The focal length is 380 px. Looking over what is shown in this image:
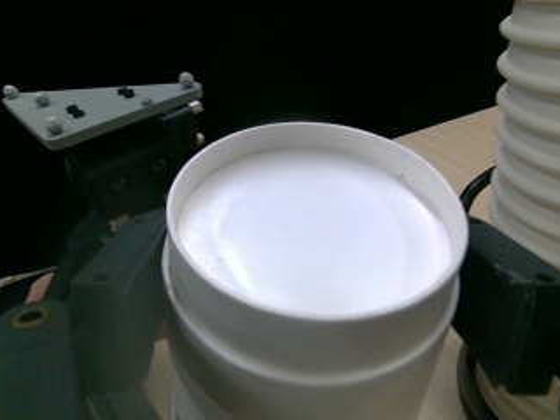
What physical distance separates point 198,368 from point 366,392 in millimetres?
32

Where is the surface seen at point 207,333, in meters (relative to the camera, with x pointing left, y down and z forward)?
(0.013, 0.022, 0.069)

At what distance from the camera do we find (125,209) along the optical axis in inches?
6.61

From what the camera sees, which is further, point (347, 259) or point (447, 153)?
point (447, 153)

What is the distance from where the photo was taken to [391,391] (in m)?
0.071

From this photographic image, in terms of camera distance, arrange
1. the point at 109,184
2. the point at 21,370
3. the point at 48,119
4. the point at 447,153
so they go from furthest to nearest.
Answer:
the point at 447,153, the point at 109,184, the point at 48,119, the point at 21,370

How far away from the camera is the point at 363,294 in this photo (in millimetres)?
70

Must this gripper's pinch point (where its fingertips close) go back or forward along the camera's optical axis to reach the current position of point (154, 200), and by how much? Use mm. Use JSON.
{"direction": "forward", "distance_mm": 64}

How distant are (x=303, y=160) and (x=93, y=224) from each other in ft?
0.403

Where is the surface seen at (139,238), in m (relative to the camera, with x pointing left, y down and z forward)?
(0.031, 0.006, 0.082)

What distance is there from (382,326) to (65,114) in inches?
5.63

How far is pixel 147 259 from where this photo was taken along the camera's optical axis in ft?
0.252

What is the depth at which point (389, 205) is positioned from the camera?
0.282 feet

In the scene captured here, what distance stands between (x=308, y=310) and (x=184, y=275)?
0.075ft

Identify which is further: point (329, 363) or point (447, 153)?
point (447, 153)

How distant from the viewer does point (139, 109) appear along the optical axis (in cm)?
14.9

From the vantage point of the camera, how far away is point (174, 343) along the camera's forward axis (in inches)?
3.08

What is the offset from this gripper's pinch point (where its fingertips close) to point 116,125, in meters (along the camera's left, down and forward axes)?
(0.069, -0.039, 0.033)

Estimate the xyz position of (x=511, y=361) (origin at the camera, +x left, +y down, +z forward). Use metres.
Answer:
(-0.045, 0.029, 0.074)

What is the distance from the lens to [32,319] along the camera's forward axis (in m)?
0.062

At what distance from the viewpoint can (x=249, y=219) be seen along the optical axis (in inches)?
3.23

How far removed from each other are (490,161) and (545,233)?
0.345 m

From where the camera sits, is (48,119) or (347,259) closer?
(347,259)

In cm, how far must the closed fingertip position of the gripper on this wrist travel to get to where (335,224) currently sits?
3.2

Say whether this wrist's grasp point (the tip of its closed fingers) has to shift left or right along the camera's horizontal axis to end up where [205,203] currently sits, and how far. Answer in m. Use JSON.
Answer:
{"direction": "left", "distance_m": 0.021}

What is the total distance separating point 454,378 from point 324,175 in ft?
0.692

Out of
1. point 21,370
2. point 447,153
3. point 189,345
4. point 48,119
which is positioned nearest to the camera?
point 21,370
